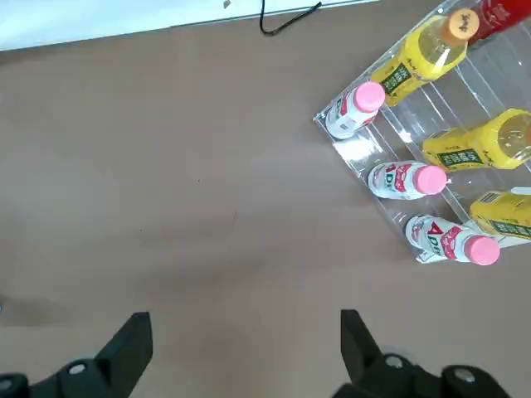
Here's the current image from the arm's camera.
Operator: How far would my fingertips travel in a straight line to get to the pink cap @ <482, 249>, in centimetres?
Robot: ~40.2 cm.
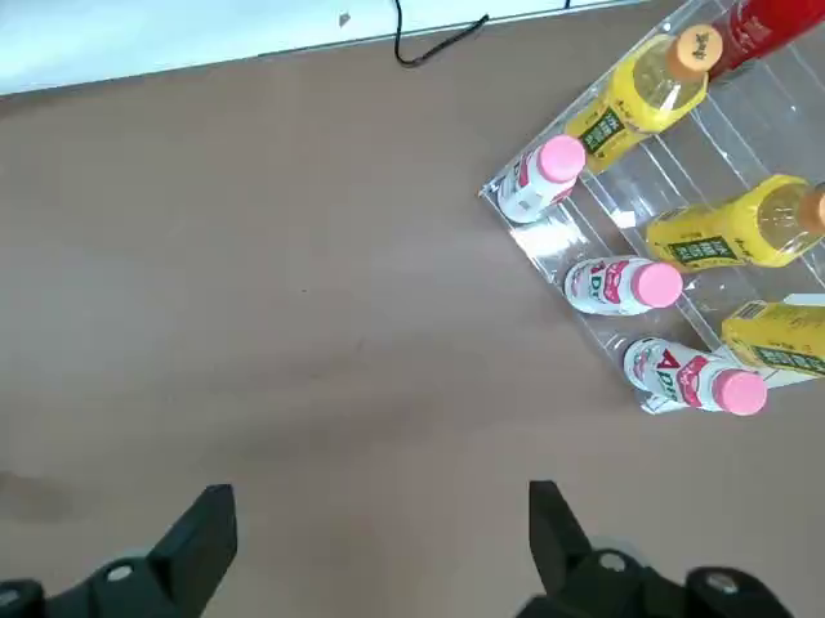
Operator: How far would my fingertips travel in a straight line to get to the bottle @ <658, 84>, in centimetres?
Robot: ~34.2 cm.
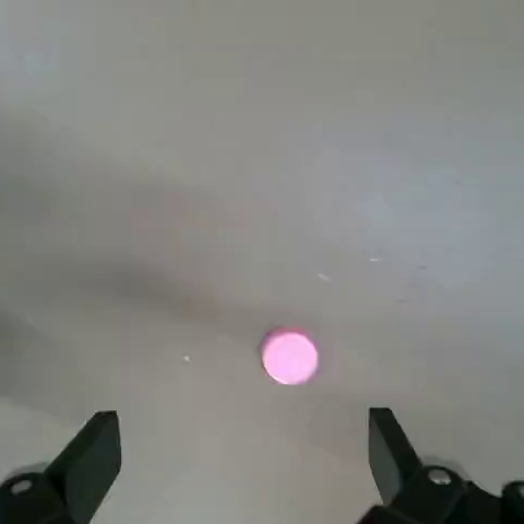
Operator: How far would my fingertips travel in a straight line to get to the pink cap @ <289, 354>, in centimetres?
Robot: ~15.5 cm.
